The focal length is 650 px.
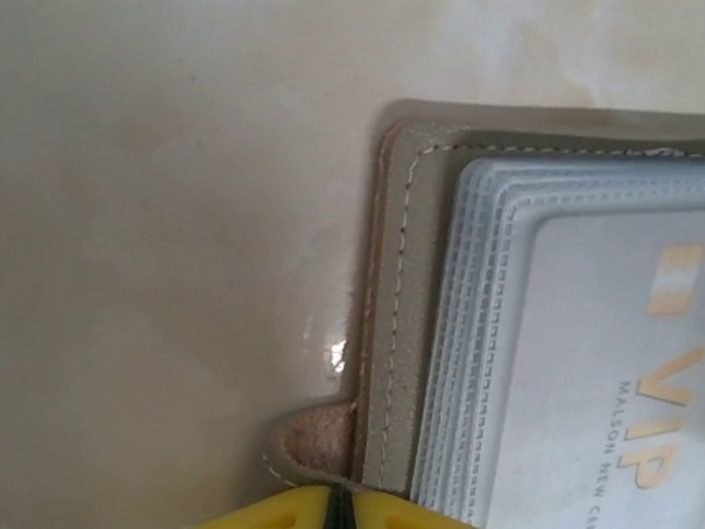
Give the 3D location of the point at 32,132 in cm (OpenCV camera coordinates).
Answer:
(-3.5, -1.4, 6.9)

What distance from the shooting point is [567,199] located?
87 mm

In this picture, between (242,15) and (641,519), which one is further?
(641,519)

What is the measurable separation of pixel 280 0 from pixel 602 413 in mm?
77

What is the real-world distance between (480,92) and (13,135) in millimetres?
58

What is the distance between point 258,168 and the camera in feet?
0.26

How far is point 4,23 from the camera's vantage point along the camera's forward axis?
0.07m

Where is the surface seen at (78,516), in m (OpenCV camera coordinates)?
(-0.038, 0.035, 0.086)

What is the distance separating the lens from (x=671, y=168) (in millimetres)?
94

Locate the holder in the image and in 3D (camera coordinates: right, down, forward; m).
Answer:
[469,329], at (0.016, 0.009, 0.090)

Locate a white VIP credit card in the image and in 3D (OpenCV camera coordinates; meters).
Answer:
(628,362), at (0.043, 0.015, 0.101)

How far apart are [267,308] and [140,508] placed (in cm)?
3.4

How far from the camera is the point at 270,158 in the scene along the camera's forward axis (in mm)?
80

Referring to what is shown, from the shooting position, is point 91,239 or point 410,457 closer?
point 91,239

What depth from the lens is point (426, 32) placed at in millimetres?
82

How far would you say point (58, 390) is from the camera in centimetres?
8.0

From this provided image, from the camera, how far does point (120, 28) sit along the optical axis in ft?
0.23
